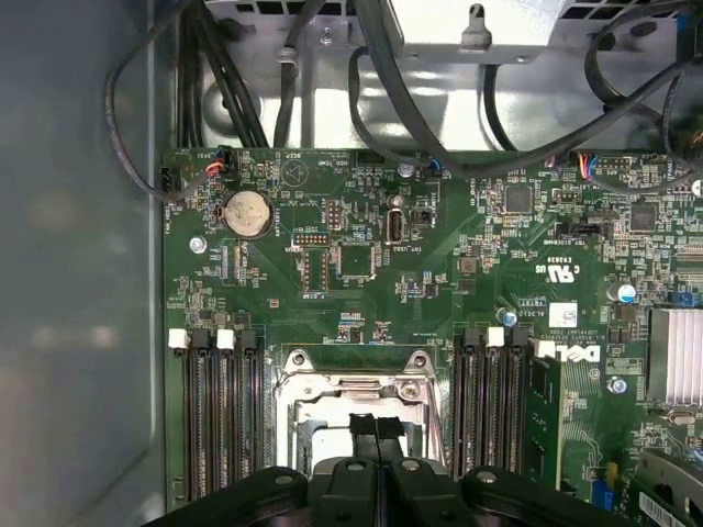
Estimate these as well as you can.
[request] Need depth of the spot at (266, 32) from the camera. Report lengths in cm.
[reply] Approximately 21.1 centimeters.
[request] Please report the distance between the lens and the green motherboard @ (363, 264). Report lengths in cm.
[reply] Approximately 20.1 centimeters.
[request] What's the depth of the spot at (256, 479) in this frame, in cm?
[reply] Approximately 10.7 centimeters.
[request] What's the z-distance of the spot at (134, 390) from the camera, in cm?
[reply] Approximately 18.0 centimeters.
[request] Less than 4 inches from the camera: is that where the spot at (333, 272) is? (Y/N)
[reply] N.
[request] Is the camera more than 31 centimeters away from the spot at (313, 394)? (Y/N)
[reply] N.
